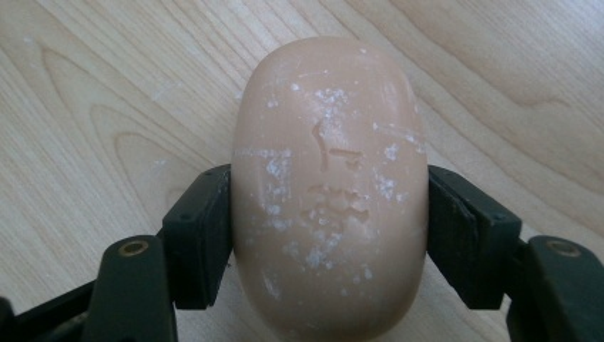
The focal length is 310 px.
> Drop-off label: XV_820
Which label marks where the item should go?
The item should go to the drop-off labelled XV_820.
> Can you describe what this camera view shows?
A peach-coloured, rounded bar that looks like soap is between two dark gripper fingers. Its surface has white flecks and some stamped marks. Behind it is a light surface with a wood grain pattern.
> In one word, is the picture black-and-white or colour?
Colour
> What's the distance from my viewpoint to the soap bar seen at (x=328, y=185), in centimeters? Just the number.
7.5
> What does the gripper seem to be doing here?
It seems to be gripping a bar of soap from both sides.
